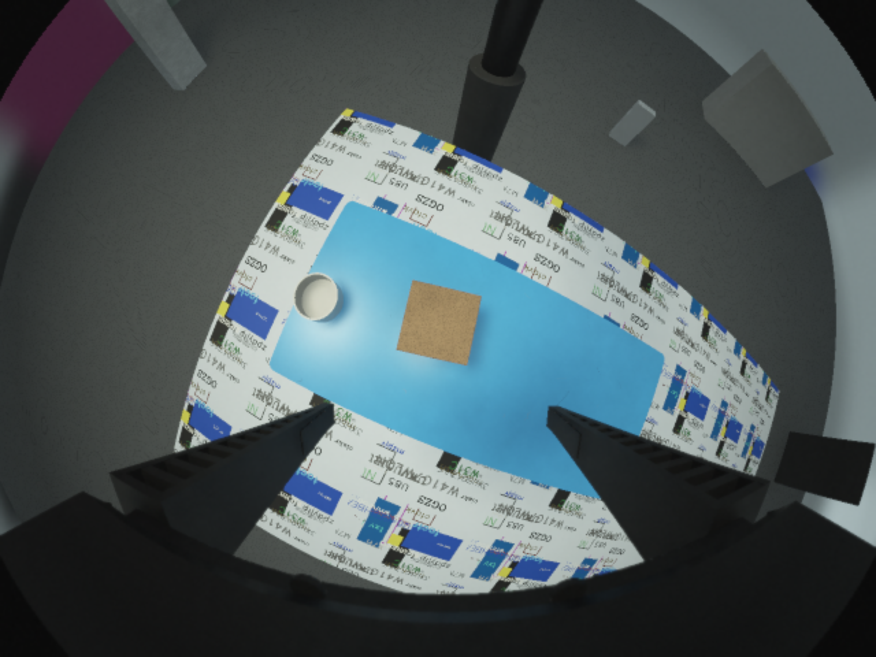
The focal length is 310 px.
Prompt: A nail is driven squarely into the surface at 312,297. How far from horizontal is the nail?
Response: about 90°

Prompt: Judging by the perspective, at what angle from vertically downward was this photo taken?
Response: about 6°

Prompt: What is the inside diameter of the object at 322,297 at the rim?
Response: about 4.4 cm

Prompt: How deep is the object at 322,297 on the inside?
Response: about 2.0 cm

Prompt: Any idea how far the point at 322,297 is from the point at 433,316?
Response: about 12.6 cm

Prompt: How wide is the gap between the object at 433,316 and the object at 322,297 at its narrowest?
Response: about 6.9 cm

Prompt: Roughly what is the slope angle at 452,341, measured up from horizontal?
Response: about 0°

